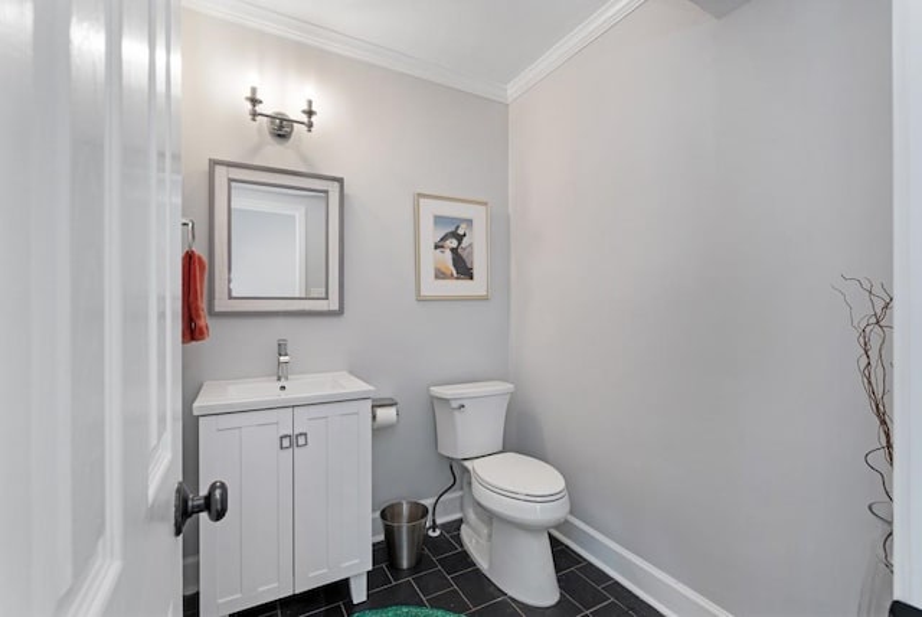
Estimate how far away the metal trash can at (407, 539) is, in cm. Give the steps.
Endpoints: (404, 500), (404, 570)
Physical span ≈ 33.9 cm
Apparent span = 570 − 500 = 70 px
Focal length ≈ 410 px
Distance from the camera = focal length × physical span / apparent span = 410 × 33.9 / 70 = 198.6 cm
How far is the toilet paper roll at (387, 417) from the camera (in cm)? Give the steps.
Endpoints: (372, 417), (398, 417)
Physical span ≈ 13.1 cm
Apparent span = 398 − 372 = 26 px
Distance from the camera = focal length × physical span / apparent span = 410 × 13.1 / 26 = 206.6 cm
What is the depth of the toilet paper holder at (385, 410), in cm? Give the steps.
Endpoints: (384, 397), (384, 427)
Physical span ≈ 15.2 cm
Apparent span = 427 − 397 = 30 px
Distance from the camera = focal length × physical span / apparent span = 410 × 15.2 / 30 = 207.7 cm
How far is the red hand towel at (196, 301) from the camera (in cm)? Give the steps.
Endpoints: (194, 249), (194, 342)
Physical span ≈ 35.8 cm
Apparent span = 342 − 249 = 93 px
Distance from the camera = focal length × physical span / apparent span = 410 × 35.8 / 93 = 157.8 cm
